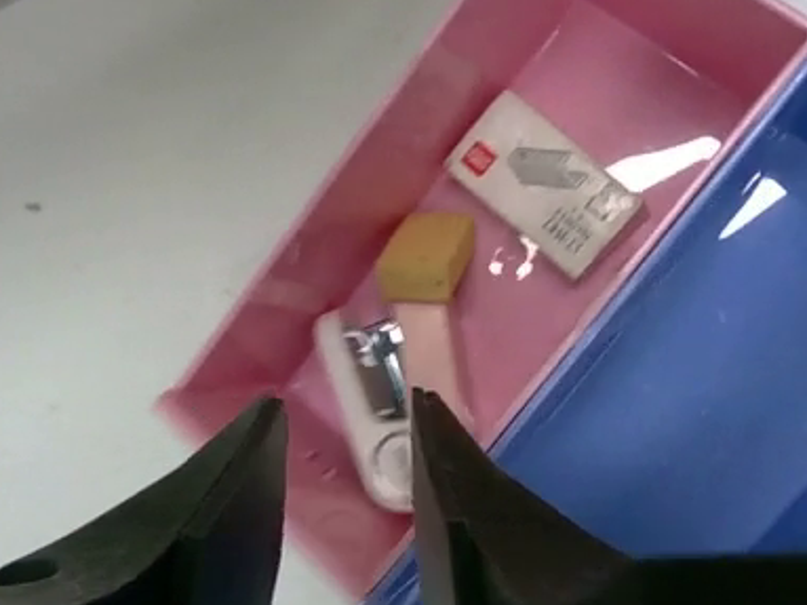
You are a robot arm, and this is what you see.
Prompt: The orange block at <426, 258> sits on which side of the fingers, left or right?
Response: right

Prompt: From the tips of the fingers, how far forward along the approach axis is the metal clip at <374, 403>?
Response: approximately 5.5 centimetres

Prompt: How much reach is still needed along the approach axis to get level with the white labelled eraser at <546, 184>?
Response: approximately 9.9 centimetres

Prompt: What is the distance between the camera and the orange block at <426, 258>?
Response: approximately 24.4 centimetres

Prompt: Please say if the dark blue tray at <795, 363> is on the left or right of the tool.
Response: right

Prompt: Tell me if the white labelled eraser at <546, 184> is further right than the fingers.
Response: yes

Prompt: How far left or right should I steer the arm to line up with the pink tray at <333, 243>?
Response: 0.6 centimetres left

Prompt: What's the sideways correction so the jaws line up with the metal clip at <374, 403>?
Response: 0.5 centimetres right

